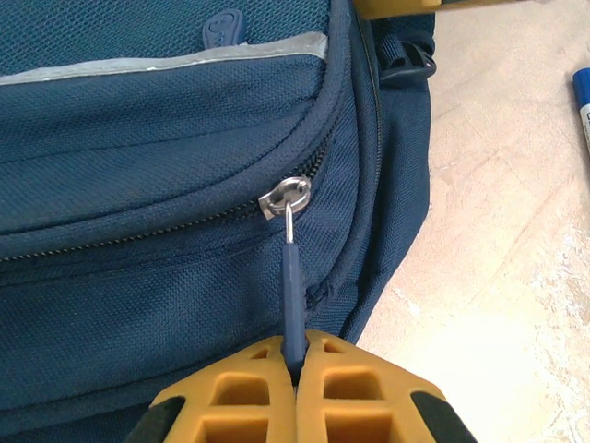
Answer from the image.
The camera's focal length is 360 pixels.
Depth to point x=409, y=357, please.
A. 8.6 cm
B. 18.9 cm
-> B
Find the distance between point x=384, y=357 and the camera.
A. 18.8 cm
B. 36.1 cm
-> A
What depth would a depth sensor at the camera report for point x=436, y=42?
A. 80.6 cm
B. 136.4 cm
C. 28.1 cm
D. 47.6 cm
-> C
